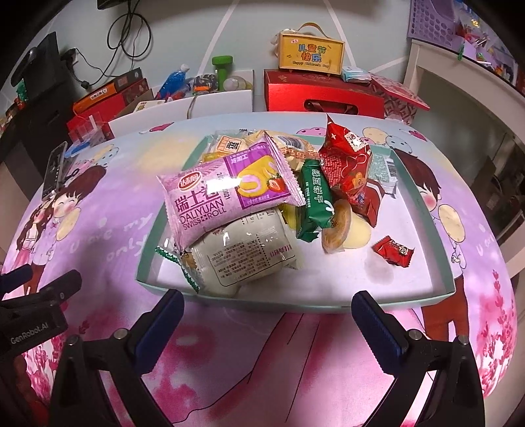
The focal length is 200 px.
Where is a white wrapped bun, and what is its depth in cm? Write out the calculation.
Position in the image: (243, 256)
Endpoints: (199, 274), (289, 230)
Apparent span = sqrt((289 - 199)^2 + (274 - 230)^2) = 100 px
True span: about 8.5 cm
Distance = focal length * true span / apparent span = 200 * 8.5 / 100 = 17.0 cm
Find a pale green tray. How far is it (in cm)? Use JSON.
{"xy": [428, 236], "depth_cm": 17.5}
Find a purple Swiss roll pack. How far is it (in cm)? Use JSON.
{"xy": [226, 197], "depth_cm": 13.6}
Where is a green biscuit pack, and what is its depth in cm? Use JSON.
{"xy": [317, 200], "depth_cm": 16.8}
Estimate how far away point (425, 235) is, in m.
0.181
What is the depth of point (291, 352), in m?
0.137
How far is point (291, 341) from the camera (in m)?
0.143
